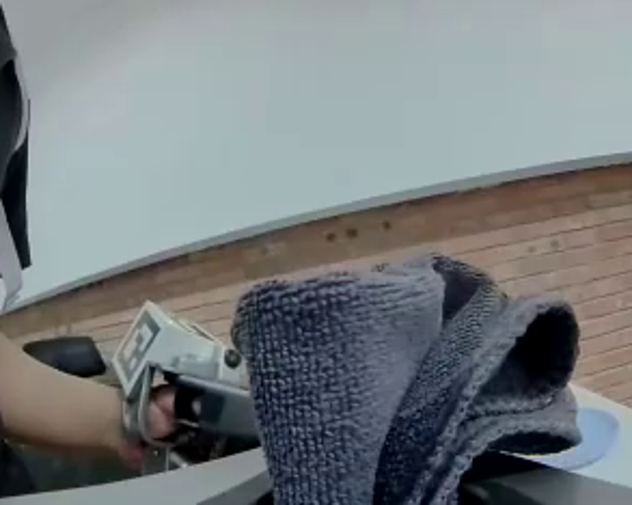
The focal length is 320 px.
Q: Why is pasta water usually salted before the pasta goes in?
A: Salting the water seasons the pasta as it cooks.
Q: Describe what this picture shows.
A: A folded dark grey towel is seen up close, with a person's hand gripping a device with a marker on it to the left and pale surfaces and a brown lined floor behind.
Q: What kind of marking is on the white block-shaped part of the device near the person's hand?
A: A black-and-white square marker
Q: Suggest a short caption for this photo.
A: A gripper camera's close view of a bunched-up grey towel.
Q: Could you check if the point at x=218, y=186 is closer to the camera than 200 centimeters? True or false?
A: true
